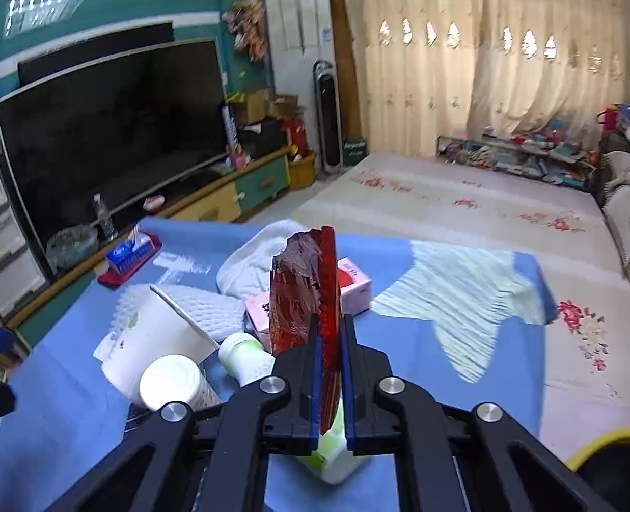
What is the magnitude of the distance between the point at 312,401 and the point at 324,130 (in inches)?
97.44

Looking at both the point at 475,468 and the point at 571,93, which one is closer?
the point at 475,468

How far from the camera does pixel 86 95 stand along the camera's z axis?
3.692ft

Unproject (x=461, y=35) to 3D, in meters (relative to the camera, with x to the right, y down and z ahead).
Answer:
(1.161, -1.776, 1.863)

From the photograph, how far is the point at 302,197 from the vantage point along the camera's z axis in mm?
2231

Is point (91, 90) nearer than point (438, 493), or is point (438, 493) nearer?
point (438, 493)

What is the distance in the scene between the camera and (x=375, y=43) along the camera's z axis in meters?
2.239

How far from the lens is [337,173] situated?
8.228 ft

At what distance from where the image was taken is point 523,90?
1.834 m

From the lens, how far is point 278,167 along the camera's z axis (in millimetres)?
2145

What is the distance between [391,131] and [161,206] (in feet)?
6.776

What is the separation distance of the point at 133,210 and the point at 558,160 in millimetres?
2834

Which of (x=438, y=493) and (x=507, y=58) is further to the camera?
(x=507, y=58)

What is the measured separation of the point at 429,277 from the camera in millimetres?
340

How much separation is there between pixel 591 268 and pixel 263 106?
2210 mm

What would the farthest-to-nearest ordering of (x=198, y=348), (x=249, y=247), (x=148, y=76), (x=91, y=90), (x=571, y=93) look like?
1. (x=571, y=93)
2. (x=148, y=76)
3. (x=91, y=90)
4. (x=249, y=247)
5. (x=198, y=348)

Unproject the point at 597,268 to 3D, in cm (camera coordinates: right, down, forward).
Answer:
(128.3, 6.8, 99.3)

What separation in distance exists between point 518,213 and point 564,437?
1273 mm

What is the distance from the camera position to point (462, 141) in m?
2.180

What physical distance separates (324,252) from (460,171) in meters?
2.238

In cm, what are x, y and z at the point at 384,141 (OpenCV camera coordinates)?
(63.4, -105.3, 271.1)

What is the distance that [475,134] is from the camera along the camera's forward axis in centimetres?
225.8

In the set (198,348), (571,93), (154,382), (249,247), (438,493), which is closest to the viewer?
(438,493)
